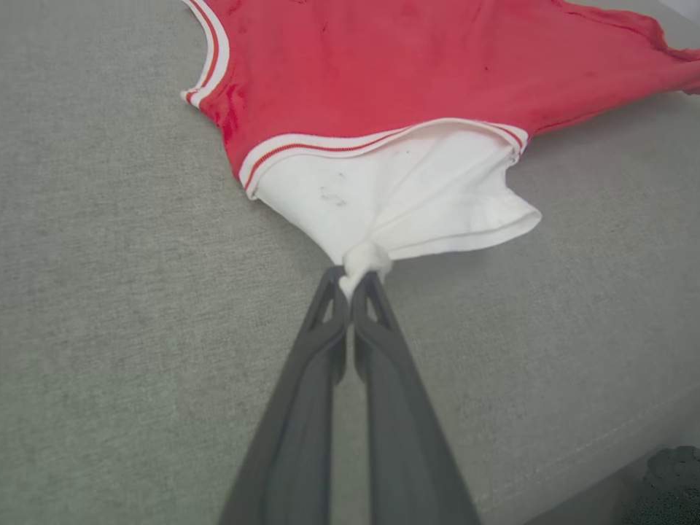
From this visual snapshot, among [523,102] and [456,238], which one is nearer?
[456,238]

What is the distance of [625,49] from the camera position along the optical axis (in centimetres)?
32.1

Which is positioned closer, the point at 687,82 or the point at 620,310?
the point at 620,310

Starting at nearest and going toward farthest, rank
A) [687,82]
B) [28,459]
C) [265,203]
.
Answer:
[28,459] → [265,203] → [687,82]

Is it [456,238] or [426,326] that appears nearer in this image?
[456,238]

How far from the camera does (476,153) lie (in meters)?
0.178

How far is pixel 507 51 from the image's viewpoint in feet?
0.961

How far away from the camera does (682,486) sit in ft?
1.241

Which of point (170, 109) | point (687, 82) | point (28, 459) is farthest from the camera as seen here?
point (687, 82)

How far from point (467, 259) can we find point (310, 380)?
0.152 meters

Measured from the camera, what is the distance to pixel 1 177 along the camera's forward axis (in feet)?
0.615

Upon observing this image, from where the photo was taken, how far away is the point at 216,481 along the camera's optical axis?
0.474 feet

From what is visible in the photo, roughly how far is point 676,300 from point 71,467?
0.324 metres

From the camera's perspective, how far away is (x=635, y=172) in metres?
0.248

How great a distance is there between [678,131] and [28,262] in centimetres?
45.6

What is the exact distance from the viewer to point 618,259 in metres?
0.215

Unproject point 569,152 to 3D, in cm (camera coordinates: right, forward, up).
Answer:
(15.9, 24.6, 7.9)

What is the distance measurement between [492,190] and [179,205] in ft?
0.523

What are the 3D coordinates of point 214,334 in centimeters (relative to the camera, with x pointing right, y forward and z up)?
(-6.1, 16.4, -3.2)

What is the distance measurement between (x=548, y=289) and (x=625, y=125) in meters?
0.180

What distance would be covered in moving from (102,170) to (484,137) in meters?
0.207

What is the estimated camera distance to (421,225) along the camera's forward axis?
0.151 metres

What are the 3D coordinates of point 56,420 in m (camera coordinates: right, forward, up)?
(-0.118, 0.144, -0.063)
